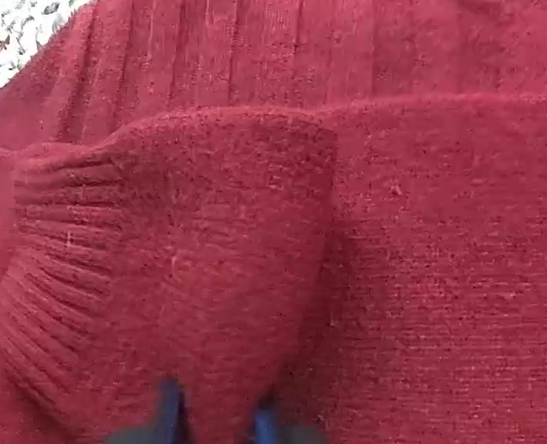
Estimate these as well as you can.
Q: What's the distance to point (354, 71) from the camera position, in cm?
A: 14.6 cm.
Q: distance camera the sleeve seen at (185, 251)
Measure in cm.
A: It's roughly 11.9 cm from the lens.
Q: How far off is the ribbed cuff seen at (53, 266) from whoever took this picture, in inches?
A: I'd estimate 5.6 in.
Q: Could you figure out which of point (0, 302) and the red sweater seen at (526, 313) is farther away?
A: I'd go with point (0, 302).
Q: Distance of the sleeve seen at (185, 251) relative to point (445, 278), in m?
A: My estimate is 0.067 m.
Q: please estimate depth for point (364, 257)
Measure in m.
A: Somewhere near 0.127 m.
